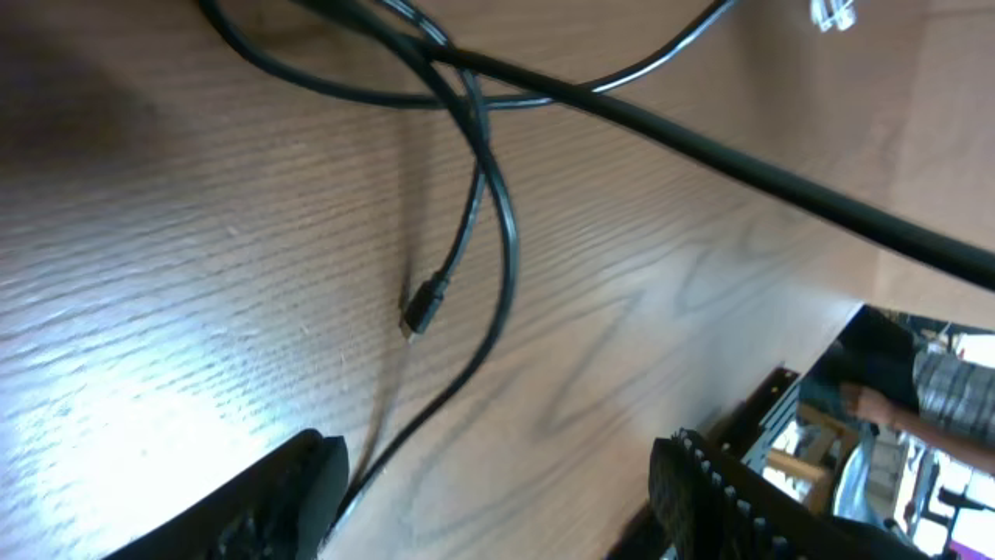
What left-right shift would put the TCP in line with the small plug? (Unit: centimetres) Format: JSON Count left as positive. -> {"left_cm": 2.9}
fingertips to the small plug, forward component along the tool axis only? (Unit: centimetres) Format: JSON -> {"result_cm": 9.9}
